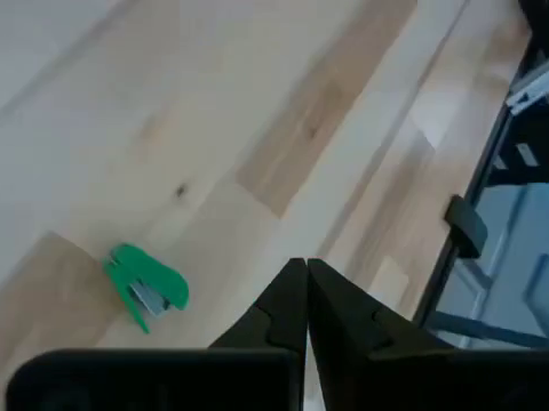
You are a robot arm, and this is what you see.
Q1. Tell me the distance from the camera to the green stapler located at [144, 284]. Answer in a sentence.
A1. From the lens, the green stapler located at [144, 284] is about 16.0cm away.

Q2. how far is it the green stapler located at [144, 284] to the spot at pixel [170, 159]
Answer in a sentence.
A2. The spot at pixel [170, 159] lies at a distance from the green stapler located at [144, 284] of about 6.2cm.

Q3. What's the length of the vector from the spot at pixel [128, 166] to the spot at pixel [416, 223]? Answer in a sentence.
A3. The straight-line distance between the spot at pixel [128, 166] and the spot at pixel [416, 223] is 21.4cm.

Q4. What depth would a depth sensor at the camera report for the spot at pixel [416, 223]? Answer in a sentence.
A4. Measured from the camera, the spot at pixel [416, 223] is 28.6cm away.

